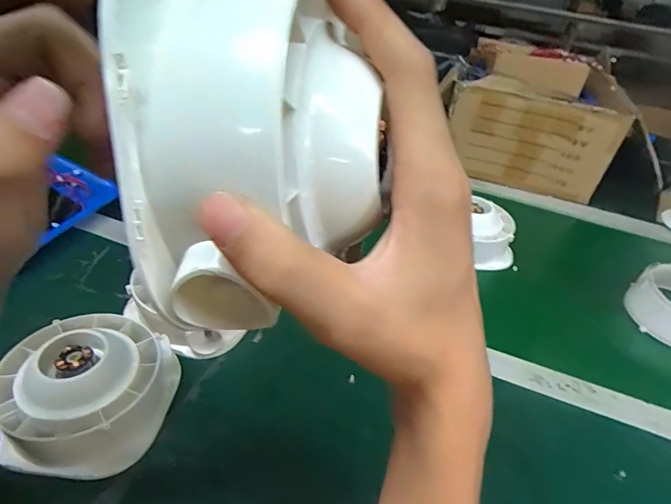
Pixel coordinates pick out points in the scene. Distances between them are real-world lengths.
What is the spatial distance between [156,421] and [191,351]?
84 millimetres

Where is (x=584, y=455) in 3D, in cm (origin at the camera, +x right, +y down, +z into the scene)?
(23.9, 19.5, 40.2)

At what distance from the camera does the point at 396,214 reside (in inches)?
5.93

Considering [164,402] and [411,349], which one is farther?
[164,402]

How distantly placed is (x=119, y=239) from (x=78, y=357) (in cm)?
25.7

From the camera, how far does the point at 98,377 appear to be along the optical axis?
1.159 ft

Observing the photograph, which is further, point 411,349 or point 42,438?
point 42,438

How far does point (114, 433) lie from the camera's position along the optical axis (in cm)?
34.9

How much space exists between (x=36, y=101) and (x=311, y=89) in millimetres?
82

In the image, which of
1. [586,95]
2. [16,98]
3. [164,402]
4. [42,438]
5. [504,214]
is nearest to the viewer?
[16,98]

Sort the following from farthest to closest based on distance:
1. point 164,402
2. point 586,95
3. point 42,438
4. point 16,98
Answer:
point 586,95 > point 164,402 > point 42,438 > point 16,98

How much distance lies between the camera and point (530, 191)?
0.79 meters

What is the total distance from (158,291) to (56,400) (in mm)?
274

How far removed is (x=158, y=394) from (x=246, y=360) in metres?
0.09

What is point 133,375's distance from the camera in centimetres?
36.7

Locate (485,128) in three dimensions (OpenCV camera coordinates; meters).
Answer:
(0.264, -0.216, 0.756)

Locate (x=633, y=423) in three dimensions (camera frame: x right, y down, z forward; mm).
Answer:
(305, 176, 430)

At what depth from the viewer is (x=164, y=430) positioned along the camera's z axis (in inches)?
15.04

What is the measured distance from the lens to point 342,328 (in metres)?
0.13

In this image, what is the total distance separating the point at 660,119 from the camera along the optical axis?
1421 mm

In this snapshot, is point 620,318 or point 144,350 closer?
point 144,350

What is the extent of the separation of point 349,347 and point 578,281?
33.74 inches

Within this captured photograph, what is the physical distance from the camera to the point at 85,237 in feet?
1.93
